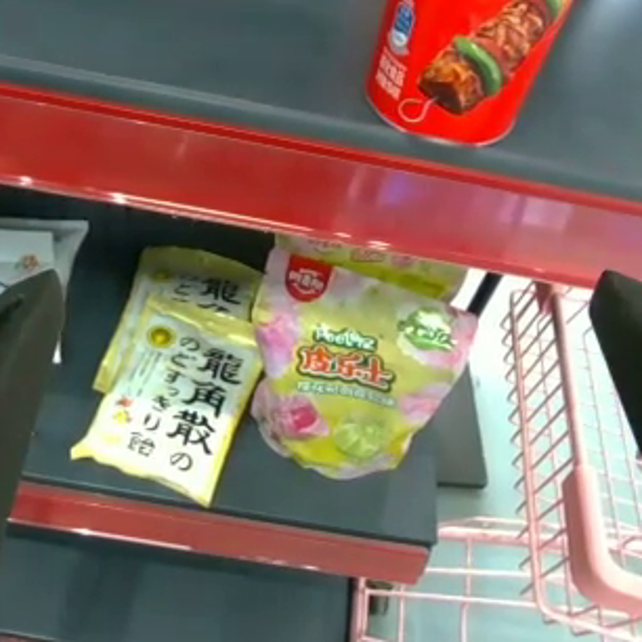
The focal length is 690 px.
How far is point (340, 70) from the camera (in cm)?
30.2
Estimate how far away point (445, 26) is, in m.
0.239
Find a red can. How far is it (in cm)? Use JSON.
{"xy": [479, 1], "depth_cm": 22.9}
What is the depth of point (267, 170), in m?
0.279
